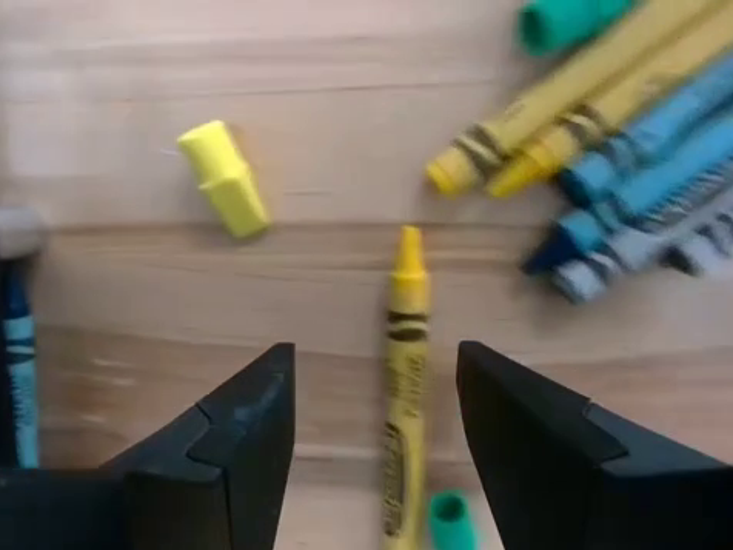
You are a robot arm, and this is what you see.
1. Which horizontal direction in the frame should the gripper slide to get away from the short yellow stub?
right
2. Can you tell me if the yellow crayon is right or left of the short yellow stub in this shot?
right
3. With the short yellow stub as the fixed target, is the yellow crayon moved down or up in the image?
up
